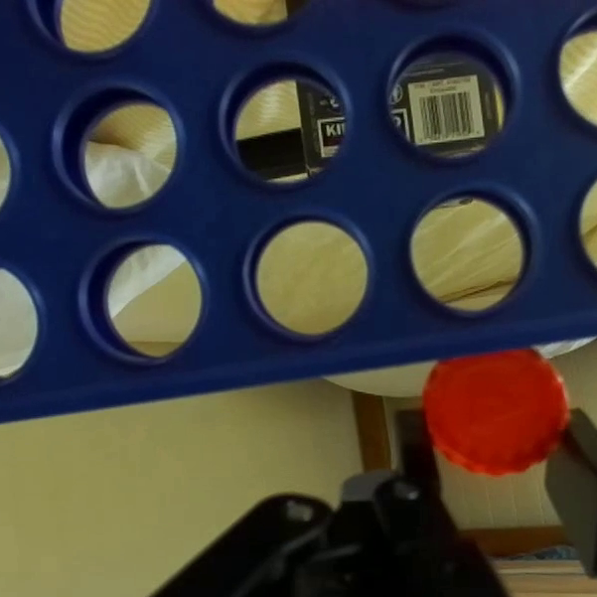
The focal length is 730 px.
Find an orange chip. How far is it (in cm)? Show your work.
Location: (498, 408)
Endpoints: (427, 424), (567, 404)
Size in the image = √((567 − 427)² + (424 − 404)²) = 141 px
Physical size ≈ 3.0 cm
Distance = focal length × physical size / size in the image = 730 × 3.0 / 141 = 15.5 cm
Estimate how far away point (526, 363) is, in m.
0.15
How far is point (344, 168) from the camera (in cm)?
15.0
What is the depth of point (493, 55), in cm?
14.8
